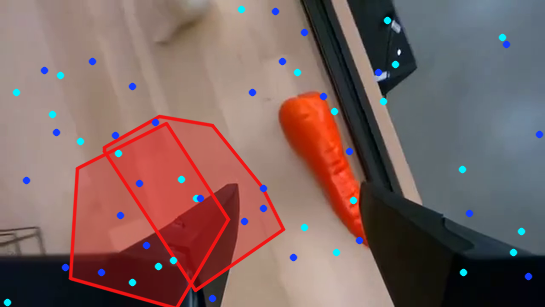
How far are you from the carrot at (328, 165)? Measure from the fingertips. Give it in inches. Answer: 4.3 inches
